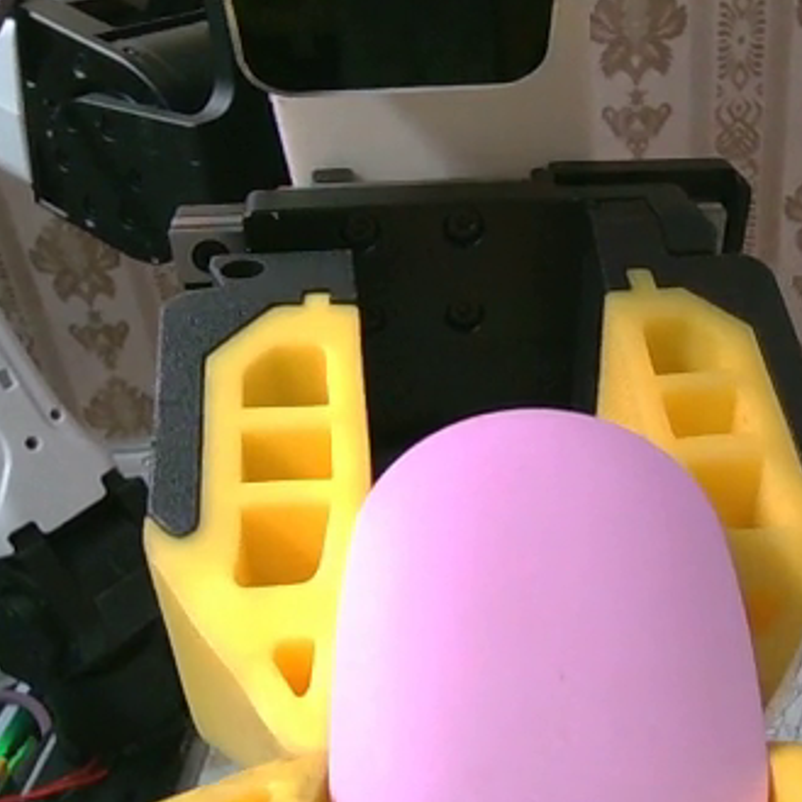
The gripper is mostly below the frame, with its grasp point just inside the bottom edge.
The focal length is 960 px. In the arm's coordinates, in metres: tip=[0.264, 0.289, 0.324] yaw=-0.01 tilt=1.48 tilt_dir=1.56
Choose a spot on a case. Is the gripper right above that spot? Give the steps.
Case: at (544, 703)
Where the gripper would land: (550, 795)
Error right in the image ≈ 0.000 m
Error up in the image ≈ -0.005 m (measured parallel to the ground, though from here the point appears above the landing spot)
Image right, in the arm's axes = (cos(yaw), sin(yaw)) = (cos(-0.01), sin(-0.01)) = (1.000, -0.010)
Image up, in the arm's axes = (-sin(yaw), cos(yaw)) = (0.010, 1.000)
Move = error right × image right + error up × image up = 0.000 × (1.000, -0.010) + (-0.005) × (0.010, 1.000) = (0.000, -0.005) m
Target = tip + move = (0.264, 0.289) + (0.000, -0.005) = (0.264, 0.284) m
Length of the move = √(0.000² + (-0.005)²) = 0.005 m
Lined up (within 0.02 m)? 0.005 < 0.02, so yes
